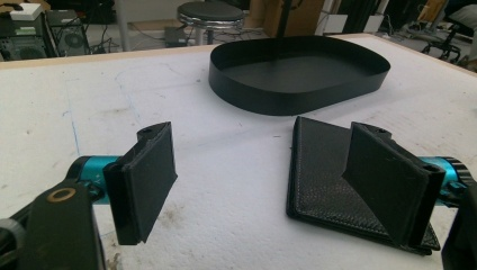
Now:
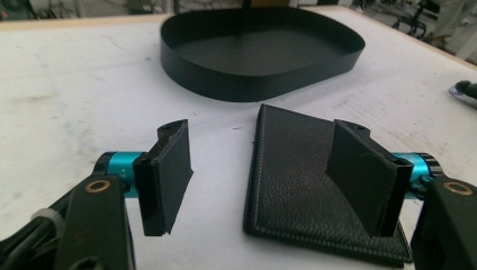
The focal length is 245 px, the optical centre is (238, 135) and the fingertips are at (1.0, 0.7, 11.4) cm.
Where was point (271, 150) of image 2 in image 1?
[308, 153]
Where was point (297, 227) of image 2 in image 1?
[333, 212]
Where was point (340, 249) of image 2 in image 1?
[371, 233]
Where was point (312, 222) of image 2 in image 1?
[345, 209]
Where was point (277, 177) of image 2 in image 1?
[314, 174]
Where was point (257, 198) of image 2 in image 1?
[297, 189]
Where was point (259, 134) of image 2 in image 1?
[296, 140]
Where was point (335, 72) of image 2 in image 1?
[363, 91]
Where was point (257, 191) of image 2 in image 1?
[297, 184]
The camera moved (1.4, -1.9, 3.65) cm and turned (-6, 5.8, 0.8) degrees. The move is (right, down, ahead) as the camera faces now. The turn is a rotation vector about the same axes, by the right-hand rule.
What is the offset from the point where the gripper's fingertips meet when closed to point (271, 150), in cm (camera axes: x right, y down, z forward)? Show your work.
Same point in image 1: (308, 153)
Lens distortion: small
With the camera's turn undone = (308, 153) rotated by (6, -5.8, -0.8) degrees = (282, 126)
Disparity in y = 126 − 150 = -24 px
Pixels from centre = 126 − 135 = -9 px
Depth = (focal length × move down − pixels from centre × move ahead) / disparity = (245 × (-1.9) − (-9) × 3.65) / (-24) = (-465.5 − (-32.85)) / (-24) = -432.65 / (-24) = 18.0 cm
Right of the camera = (x − centre x) × depth / focal length = (271 − 238) × 18.0 / 245 = 2.4 cm
Down from the camera = (y − centre y) × depth / focal length = (150 − 135) × 18.0 / 245 = 1.1 cm
Offset = (right, down, depth) − fingertips = (2.4, 1.1, 18.0) − (1.0, 0.7, 11.4) = (1.4, 0.4, 6.6) cm
Between the fingers? no
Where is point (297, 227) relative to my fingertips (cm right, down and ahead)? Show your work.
Same point in image 1: (333, 212)
Lens distortion: small
With the camera's turn undone = (333, 212) rotated by (6, -5.8, -0.8) degrees = (304, 182)
Disparity in y = 182 − 227 = -45 px
Pixels from centre = 182 − 135 = 47 px
Depth = (focal length × move down − pixels from centre × move ahead) / disparity = (245 × (-1.9) − 47 × 3.65) / (-45) = (-465.5 − 171.55) / (-45) = -637.05 / (-45) = 14.2 cm
Right of the camera = (x − centre x) × depth / focal length = (297 − 238) × 14.2 / 245 = 3.4 cm
Down from the camera = (y − centre y) × depth / focal length = (227 − 135) × 14.2 / 245 = 5.3 cm
Offset = (right, down, depth) − fingertips = (3.4, 5.3, 14.2) − (1.0, 0.7, 11.4) = (2.4, 4.6, 2.8) cm
Between the fingers? no
